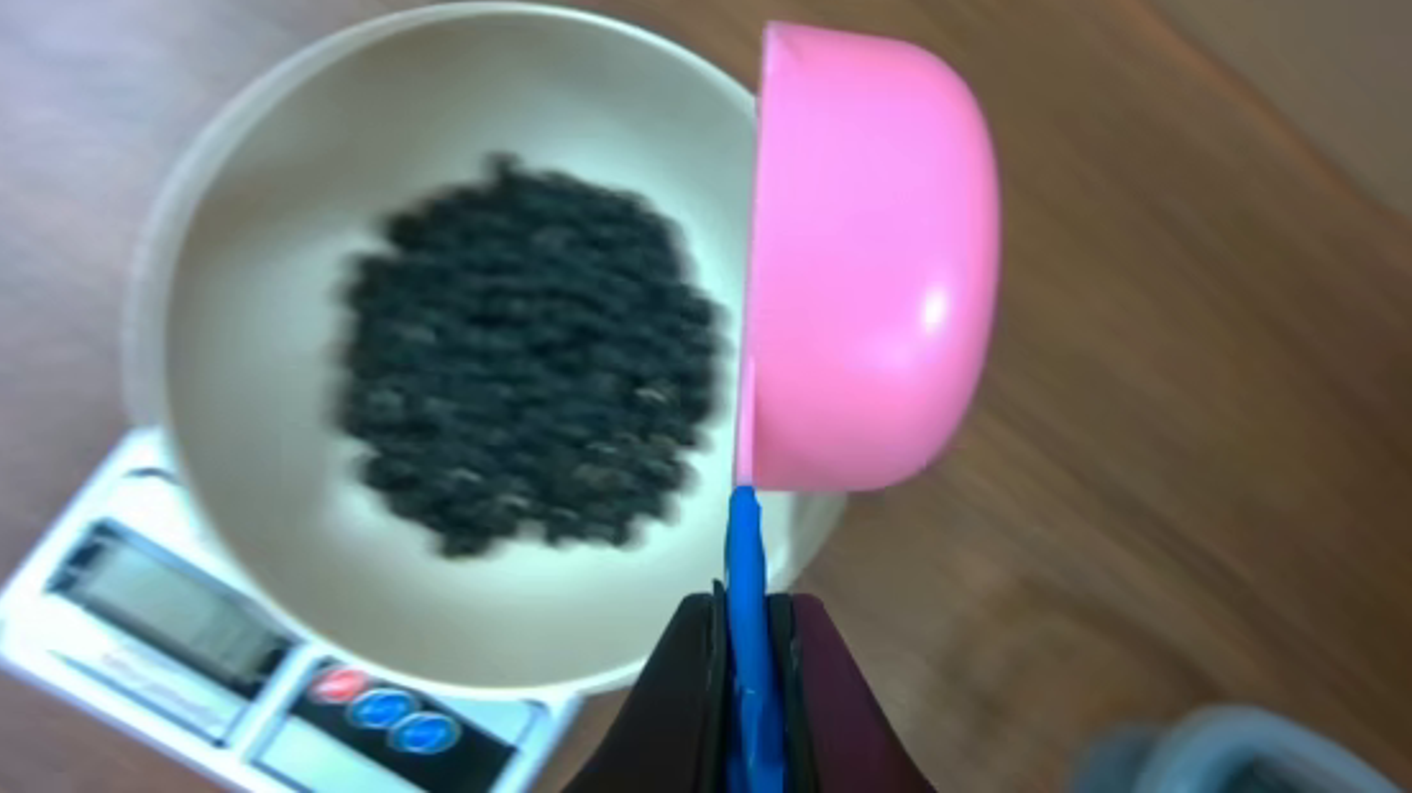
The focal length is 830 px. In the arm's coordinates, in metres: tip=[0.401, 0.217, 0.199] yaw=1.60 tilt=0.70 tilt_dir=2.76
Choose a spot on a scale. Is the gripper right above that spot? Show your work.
Scale: at (129, 625)
Going straight down, the gripper lands at: (582, 550)
Gap right in the image ≈ -0.123 m
Gap up in the image ≈ -0.021 m
Image right, in the arm's axes = (cos(yaw), sin(yaw)) = (cos(1.60), sin(1.60)) = (-0.029, 1.000)
Image up, in the arm's axes = (-sin(yaw), cos(yaw)) = (-1.000, -0.029)
Move = gap right · image right + gap up · image up = -0.123 · (-0.029, 1.000) + (-0.021) · (-1.000, -0.029) = (0.025, -0.122) m
Goal = tip + move = (0.401, 0.217) + (0.025, -0.122) = (0.426, 0.095) m
Distance to move = √(0.025² + (-0.122)²) = 0.125 m
Lined up (within 0.02 m)? 0.125 ≥ 0.02, so no
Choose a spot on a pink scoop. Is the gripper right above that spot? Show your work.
Pink scoop: at (878, 208)
Going straight down, the gripper lands at: (582, 550)
Gap right in the image ≈ 0.012 m
Gap up in the image ≈ 0.050 m
Image right, in the arm's axes = (cos(yaw), sin(yaw)) = (cos(1.60), sin(1.60)) = (-0.029, 1.000)
Image up, in the arm's axes = (-sin(yaw), cos(yaw)) = (-1.000, -0.029)
Move = gap right · image right + gap up · image up = 0.012 · (-0.029, 1.000) + 0.050 · (-1.000, -0.029) = (-0.050, 0.011) m
Goal = tip + move = (0.401, 0.217) + (-0.050, 0.011) = (0.351, 0.228) m
Distance to move = √((-0.050)² + 0.011²) = 0.051 m
Lined up (within 0.02 m)? 0.051 ≥ 0.02, so no
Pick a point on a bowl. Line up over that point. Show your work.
Bowl: at (361, 129)
Going straight down, the gripper lands at: (582, 550)
Gap right in the image ≈ -0.066 m
Gap up in the image ≈ 0.109 m
Image right, in the arm's axes = (cos(yaw), sin(yaw)) = (cos(1.60), sin(1.60)) = (-0.029, 1.000)
Image up, in the arm's axes = (-sin(yaw), cos(yaw)) = (-1.000, -0.029)
Move = gap right · image right + gap up · image up = -0.066 · (-0.029, 1.000) + 0.109 · (-1.000, -0.029) = (-0.107, -0.069) m
Goal = tip + move = (0.401, 0.217) + (-0.107, -0.069) = (0.294, 0.148) m
Distance to move = √((-0.107)² + (-0.069)²) = 0.127 m
Lined up before the move (within 0.02 m)? 0.127 ≥ 0.02, so no
